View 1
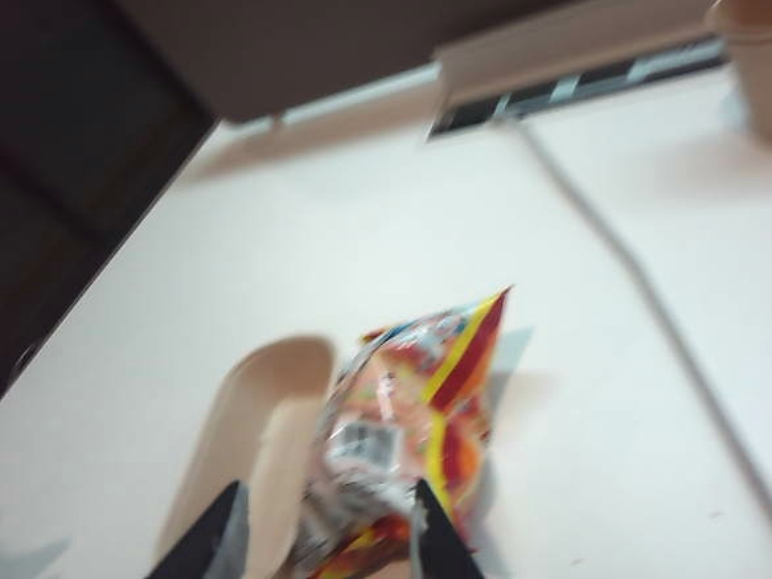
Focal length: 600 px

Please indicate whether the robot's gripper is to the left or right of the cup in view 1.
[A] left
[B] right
A
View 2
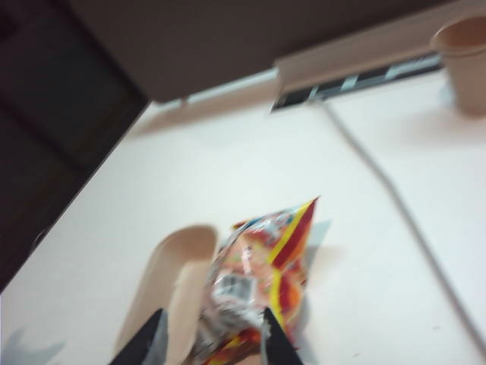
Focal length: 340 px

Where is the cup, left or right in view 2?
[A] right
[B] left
A
